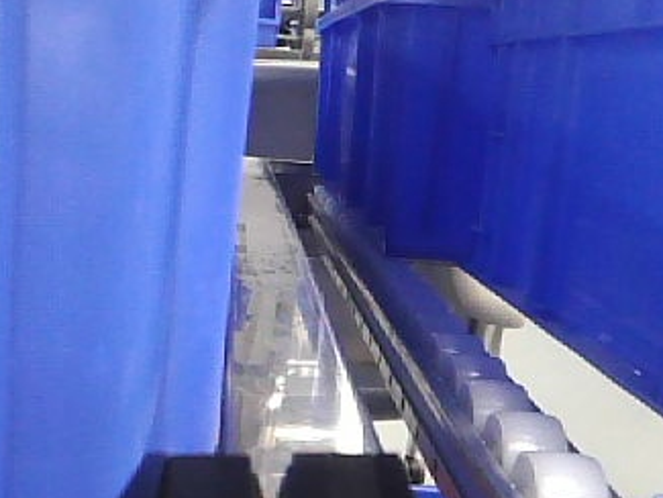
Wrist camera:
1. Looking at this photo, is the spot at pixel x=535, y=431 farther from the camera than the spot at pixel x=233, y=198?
yes
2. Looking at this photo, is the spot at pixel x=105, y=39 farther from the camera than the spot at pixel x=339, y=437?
no
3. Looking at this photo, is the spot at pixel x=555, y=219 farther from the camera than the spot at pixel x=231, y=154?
yes
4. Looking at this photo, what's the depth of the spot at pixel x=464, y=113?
23.3in
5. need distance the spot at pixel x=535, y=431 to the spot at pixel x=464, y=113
10.5in
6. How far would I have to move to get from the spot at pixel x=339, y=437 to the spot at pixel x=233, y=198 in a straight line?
5.9in
